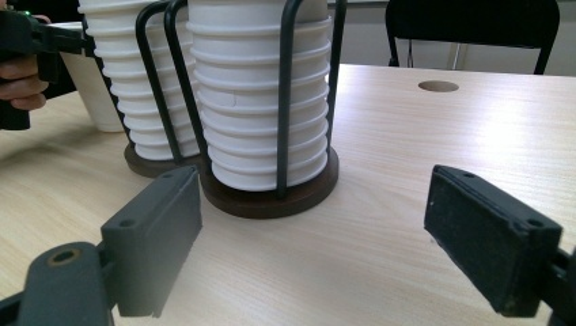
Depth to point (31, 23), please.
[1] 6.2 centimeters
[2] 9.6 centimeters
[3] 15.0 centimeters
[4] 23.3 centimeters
4

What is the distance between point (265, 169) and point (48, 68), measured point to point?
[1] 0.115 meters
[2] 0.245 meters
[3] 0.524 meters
2

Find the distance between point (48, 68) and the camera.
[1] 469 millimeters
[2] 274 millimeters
2

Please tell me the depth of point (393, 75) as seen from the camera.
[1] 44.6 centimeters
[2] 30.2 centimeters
1

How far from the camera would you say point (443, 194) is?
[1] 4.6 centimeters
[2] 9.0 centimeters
2

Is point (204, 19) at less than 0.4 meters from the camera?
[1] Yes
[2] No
1

